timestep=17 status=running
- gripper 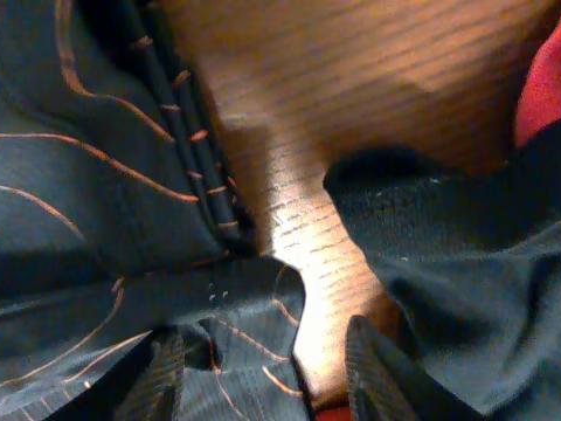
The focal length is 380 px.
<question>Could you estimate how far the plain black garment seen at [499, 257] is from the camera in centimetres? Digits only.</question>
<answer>9.2</answer>
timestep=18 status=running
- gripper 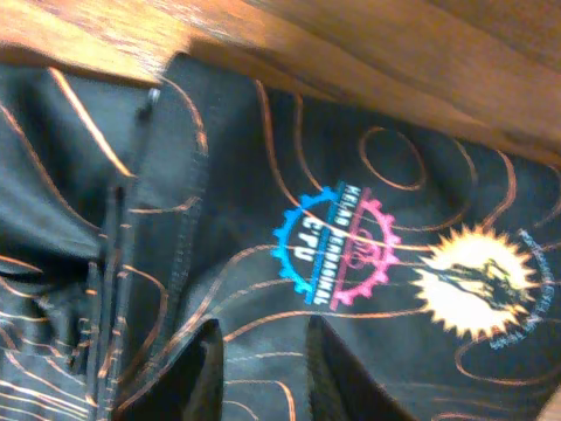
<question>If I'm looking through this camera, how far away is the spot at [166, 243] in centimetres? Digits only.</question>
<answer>12.4</answer>
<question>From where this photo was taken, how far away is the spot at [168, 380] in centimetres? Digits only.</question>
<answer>6.5</answer>
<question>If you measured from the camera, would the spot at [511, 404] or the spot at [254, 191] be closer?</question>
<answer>spot at [254, 191]</answer>
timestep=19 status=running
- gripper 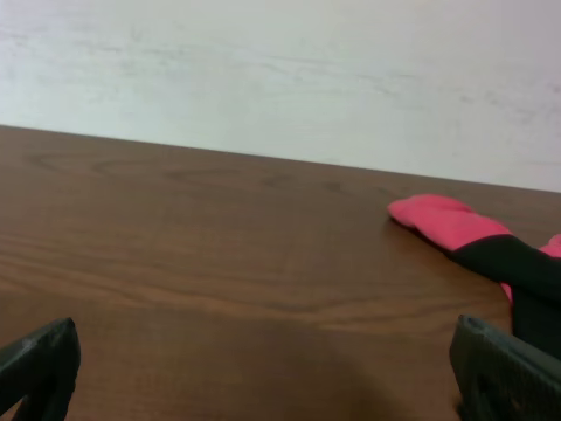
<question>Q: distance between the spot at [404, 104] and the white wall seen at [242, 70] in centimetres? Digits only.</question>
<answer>23.8</answer>
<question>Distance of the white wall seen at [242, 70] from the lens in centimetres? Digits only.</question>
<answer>53.5</answer>
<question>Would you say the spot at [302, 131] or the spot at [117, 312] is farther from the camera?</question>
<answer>spot at [302, 131]</answer>
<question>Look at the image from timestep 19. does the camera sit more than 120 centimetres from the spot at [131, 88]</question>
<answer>No.</answer>
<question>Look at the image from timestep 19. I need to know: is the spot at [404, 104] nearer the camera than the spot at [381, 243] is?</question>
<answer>No.</answer>
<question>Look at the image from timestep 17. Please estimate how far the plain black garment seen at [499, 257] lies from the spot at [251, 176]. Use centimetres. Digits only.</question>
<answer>6.5</answer>
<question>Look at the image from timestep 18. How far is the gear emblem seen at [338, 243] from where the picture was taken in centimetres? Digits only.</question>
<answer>13.2</answer>
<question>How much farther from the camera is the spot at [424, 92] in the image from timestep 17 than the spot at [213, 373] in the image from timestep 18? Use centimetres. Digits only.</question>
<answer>2.2</answer>
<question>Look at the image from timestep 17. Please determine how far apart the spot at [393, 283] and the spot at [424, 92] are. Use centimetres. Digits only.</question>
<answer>6.0</answer>
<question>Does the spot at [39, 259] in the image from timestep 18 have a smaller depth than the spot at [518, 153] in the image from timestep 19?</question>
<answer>Yes.</answer>
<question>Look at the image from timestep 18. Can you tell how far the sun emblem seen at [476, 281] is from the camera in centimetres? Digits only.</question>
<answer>14.0</answer>
